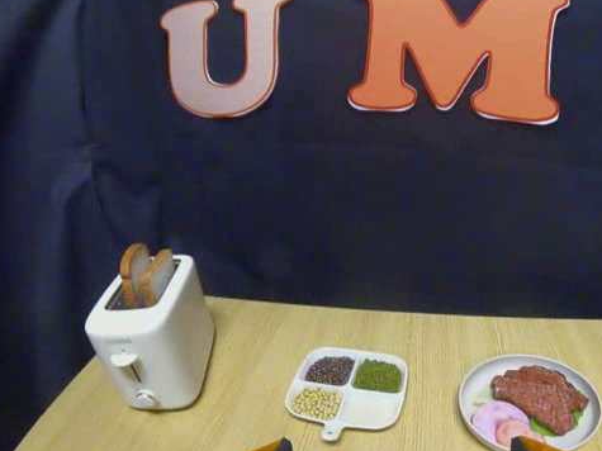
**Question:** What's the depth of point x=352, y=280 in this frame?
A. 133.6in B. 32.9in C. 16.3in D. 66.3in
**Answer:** B. 32.9in

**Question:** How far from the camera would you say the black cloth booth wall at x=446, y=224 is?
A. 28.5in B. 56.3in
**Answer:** A. 28.5in

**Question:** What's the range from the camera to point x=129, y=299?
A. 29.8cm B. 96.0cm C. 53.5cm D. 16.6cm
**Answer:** C. 53.5cm

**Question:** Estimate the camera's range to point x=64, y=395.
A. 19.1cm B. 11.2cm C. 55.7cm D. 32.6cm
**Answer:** C. 55.7cm

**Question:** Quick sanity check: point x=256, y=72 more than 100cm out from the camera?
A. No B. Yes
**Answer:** A. No

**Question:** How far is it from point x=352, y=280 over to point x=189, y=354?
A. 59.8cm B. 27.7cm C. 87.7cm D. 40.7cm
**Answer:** D. 40.7cm

